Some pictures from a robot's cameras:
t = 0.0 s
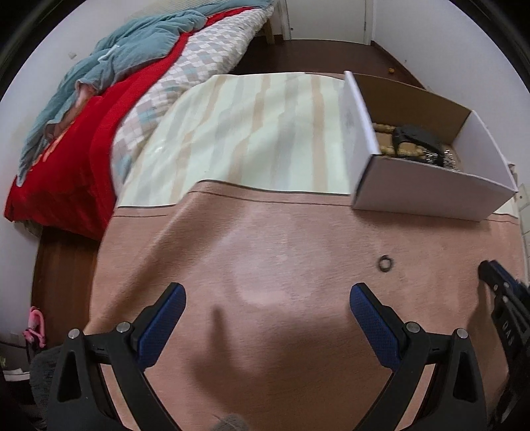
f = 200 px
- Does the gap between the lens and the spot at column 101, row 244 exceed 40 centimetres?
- No
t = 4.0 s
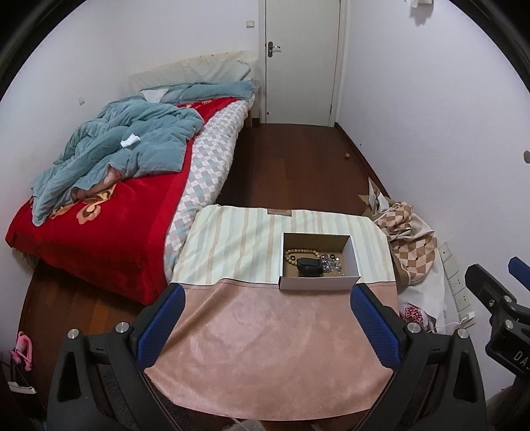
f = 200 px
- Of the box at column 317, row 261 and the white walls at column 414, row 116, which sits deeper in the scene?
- Comparing the white walls at column 414, row 116 and the box at column 317, row 261, the more distant object is the white walls.
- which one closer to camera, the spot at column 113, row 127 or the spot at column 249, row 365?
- Of the spot at column 113, row 127 and the spot at column 249, row 365, the lower depth value goes to the spot at column 249, row 365.
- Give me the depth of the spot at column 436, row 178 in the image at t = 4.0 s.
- The spot at column 436, row 178 in the image at t = 4.0 s is at a depth of 75.2 centimetres.
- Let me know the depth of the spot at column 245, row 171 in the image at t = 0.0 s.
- The spot at column 245, row 171 in the image at t = 0.0 s lies at roughly 17.8 centimetres from the camera.
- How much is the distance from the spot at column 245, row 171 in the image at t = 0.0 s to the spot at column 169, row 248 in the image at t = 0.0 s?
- A straight line from the spot at column 245, row 171 in the image at t = 0.0 s to the spot at column 169, row 248 in the image at t = 0.0 s would be 9.6 centimetres long.
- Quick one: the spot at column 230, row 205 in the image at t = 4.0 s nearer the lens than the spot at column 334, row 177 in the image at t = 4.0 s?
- Yes
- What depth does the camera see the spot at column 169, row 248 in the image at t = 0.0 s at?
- The range from the camera to the spot at column 169, row 248 in the image at t = 0.0 s is 15.3 centimetres.
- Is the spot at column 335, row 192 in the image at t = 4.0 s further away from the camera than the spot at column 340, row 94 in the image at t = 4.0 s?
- No
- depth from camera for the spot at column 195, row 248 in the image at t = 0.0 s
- The spot at column 195, row 248 in the image at t = 0.0 s is at a depth of 16.0 centimetres.
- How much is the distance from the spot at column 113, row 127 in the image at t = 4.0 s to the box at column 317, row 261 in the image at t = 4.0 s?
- The Euclidean distance from the spot at column 113, row 127 in the image at t = 4.0 s to the box at column 317, row 261 in the image at t = 4.0 s measures 119.5 centimetres.
